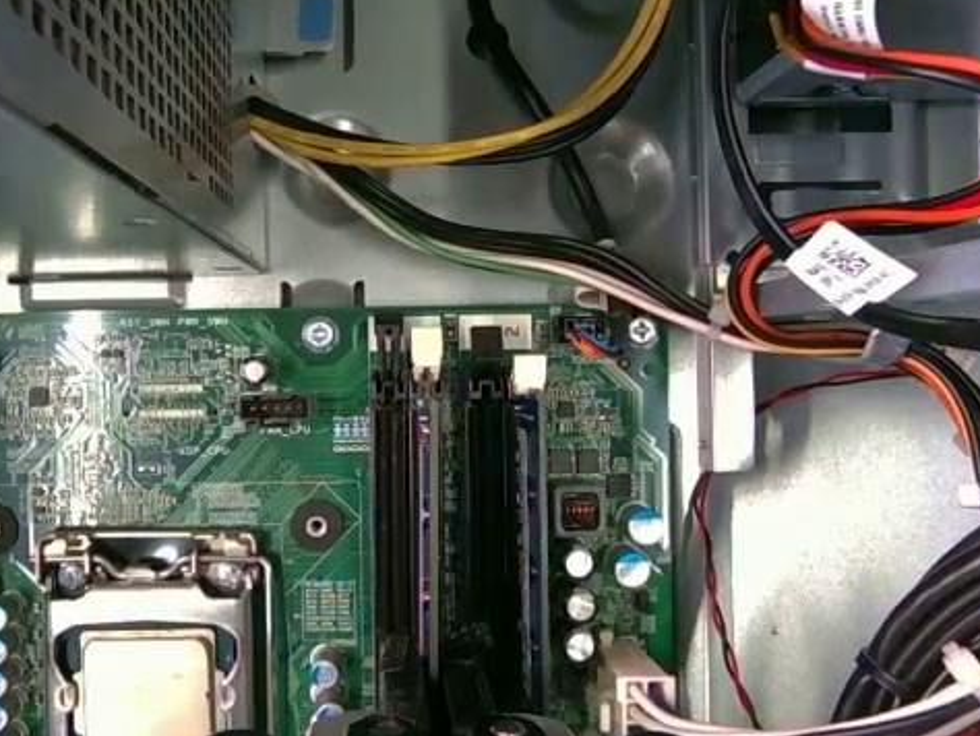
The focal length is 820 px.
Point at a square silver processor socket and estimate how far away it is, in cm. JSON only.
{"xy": [149, 683], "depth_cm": 18.0}
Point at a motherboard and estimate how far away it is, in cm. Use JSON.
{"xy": [40, 548], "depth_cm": 18.2}
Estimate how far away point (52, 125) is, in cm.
7.3
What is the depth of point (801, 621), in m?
0.20
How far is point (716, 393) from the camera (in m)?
0.19
